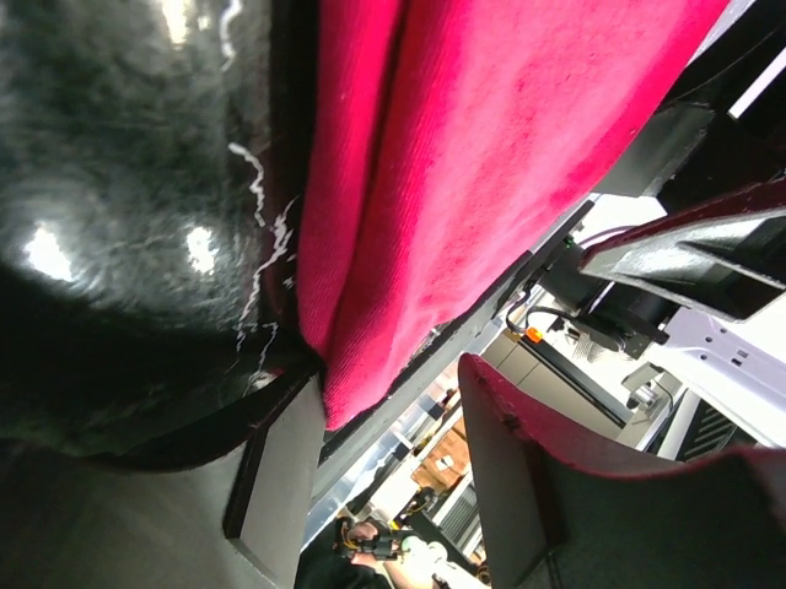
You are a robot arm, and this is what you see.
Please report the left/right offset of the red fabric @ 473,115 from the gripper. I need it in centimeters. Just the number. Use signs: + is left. -1.6
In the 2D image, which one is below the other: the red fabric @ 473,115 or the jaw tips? the jaw tips
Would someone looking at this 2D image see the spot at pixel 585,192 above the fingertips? yes
